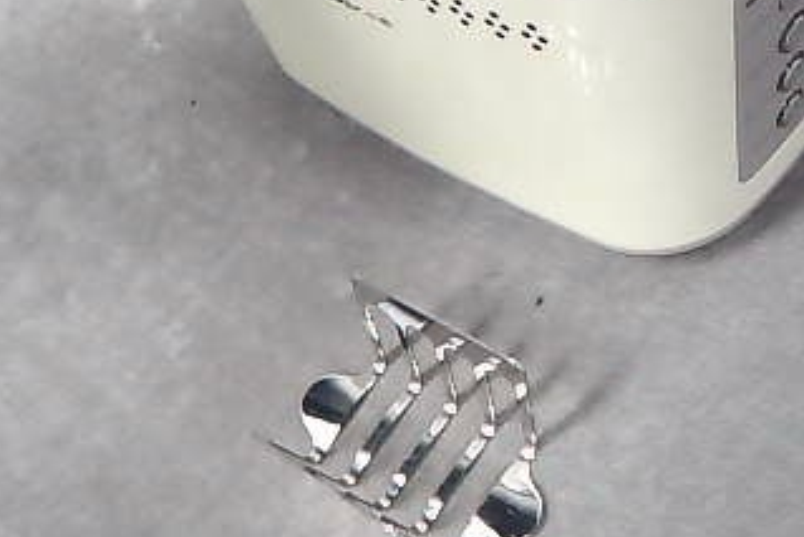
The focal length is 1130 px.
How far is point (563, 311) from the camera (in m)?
0.462
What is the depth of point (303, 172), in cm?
53.2
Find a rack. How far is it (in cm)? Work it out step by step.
Position in the image: (419, 432)
Edges: (321, 376), (543, 491)
Apparent size = sqrt((543 - 321)^2 + (491 - 376)^2) = 250 px
Physical size: about 10.7 cm
Depth = focal length * physical size / apparent size = 1130 * 10.7 / 250 = 48.4 cm
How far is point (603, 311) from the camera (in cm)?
45.6
